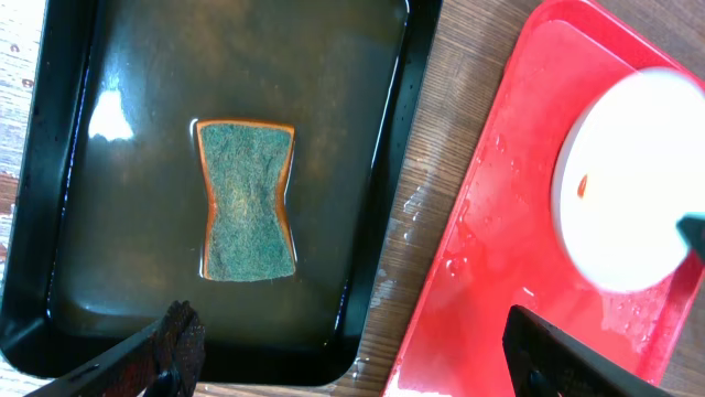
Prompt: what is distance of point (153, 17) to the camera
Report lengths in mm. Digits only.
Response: 198

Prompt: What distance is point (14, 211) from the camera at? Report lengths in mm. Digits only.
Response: 166

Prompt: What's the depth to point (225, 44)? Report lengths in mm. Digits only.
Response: 211

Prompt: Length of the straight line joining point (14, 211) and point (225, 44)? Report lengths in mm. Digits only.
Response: 135

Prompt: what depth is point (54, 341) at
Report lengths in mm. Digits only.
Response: 199

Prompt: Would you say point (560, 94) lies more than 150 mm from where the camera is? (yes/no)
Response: Yes.

